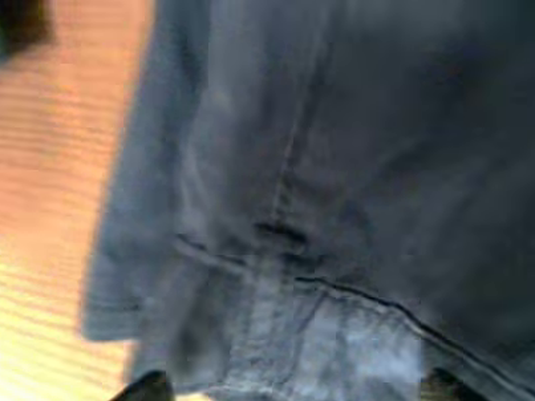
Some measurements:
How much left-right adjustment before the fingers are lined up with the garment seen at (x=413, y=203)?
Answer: Around 26 millimeters to the right.
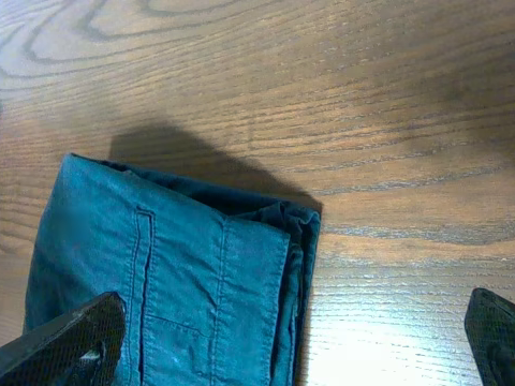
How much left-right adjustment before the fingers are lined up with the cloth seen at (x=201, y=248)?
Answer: Around 58 millimeters to the left.
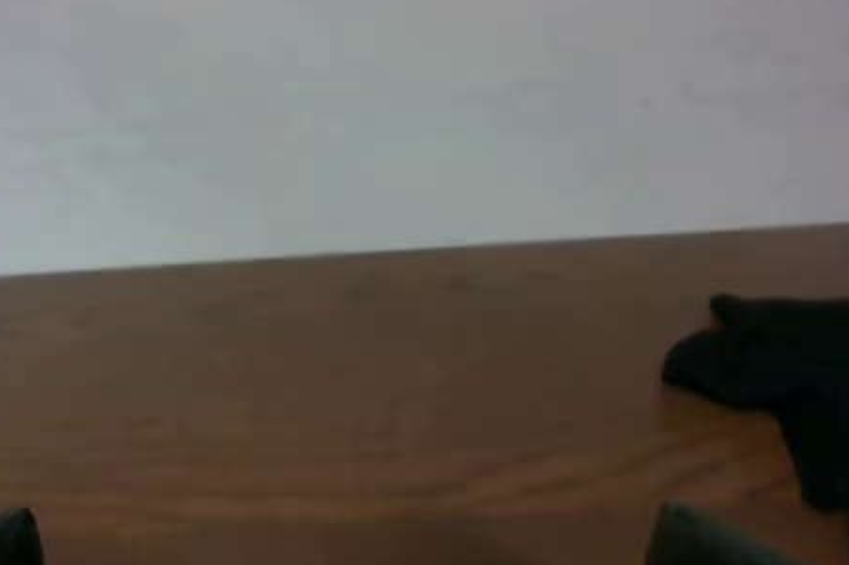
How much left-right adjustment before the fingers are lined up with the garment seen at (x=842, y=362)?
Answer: Around 304 millimeters to the right.
